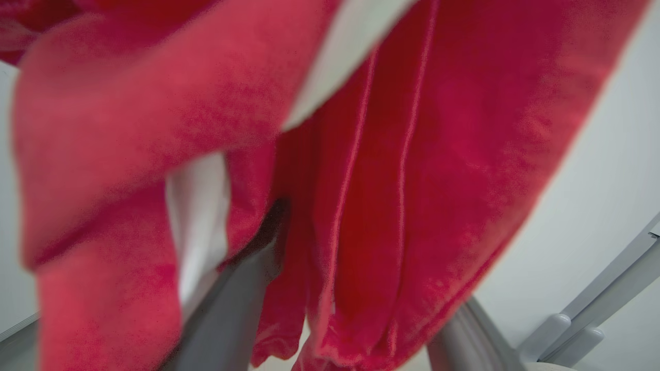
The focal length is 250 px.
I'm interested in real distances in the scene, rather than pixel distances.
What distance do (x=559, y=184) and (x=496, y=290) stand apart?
264mm

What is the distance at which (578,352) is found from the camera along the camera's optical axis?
506mm

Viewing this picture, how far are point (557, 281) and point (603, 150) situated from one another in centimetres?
26.8

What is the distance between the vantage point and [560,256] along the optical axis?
47.1 cm

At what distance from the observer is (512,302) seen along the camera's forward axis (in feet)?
1.782

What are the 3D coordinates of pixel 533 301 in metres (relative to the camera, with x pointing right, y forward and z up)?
(0.432, 0.522, -0.246)

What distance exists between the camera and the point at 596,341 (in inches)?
19.02

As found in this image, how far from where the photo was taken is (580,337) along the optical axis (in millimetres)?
497

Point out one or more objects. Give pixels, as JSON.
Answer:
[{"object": "clothing", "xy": [386, 154]}]

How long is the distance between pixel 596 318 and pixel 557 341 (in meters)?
0.092

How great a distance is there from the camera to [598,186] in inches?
16.07

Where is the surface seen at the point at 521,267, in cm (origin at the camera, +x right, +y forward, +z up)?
(39.2, 50.9, -16.8)

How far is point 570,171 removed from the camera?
41.8cm

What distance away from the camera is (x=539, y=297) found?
0.515 meters
